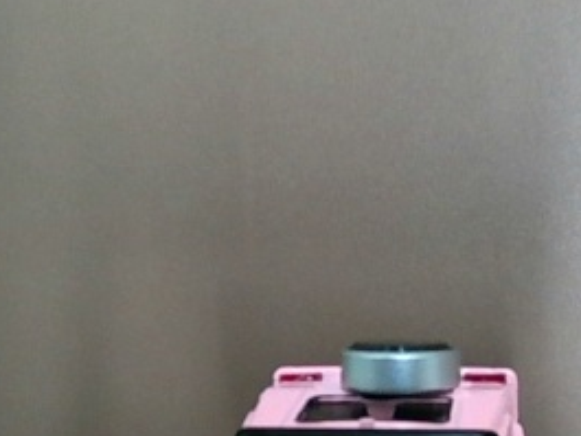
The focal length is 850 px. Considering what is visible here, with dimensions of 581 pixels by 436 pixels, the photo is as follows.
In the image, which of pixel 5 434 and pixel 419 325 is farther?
pixel 5 434

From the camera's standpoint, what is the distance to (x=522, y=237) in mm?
166

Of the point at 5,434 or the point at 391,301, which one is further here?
the point at 5,434

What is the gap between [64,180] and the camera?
0.193 metres

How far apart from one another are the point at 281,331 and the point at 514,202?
2.15 inches

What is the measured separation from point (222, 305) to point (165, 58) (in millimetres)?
53

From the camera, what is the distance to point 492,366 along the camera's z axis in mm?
166

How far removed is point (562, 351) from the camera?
16.3 centimetres

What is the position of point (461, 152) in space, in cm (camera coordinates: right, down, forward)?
(3.5, -1.3, 17.1)

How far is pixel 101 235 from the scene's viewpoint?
0.622 feet

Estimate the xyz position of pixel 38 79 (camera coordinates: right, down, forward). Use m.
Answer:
(-0.052, -0.028, 0.196)

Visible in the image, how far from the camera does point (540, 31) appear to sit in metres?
0.168

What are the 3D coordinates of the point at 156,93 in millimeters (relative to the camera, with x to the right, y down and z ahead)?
(-27, -25, 188)

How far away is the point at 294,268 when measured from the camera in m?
0.178

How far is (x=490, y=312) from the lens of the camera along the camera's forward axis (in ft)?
0.548

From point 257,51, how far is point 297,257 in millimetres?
43

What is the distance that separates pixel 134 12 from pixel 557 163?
0.094 m

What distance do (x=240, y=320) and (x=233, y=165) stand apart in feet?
0.106

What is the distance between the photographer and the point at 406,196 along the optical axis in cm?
17.3

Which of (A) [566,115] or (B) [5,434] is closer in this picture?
(A) [566,115]

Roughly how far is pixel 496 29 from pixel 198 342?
0.291 feet
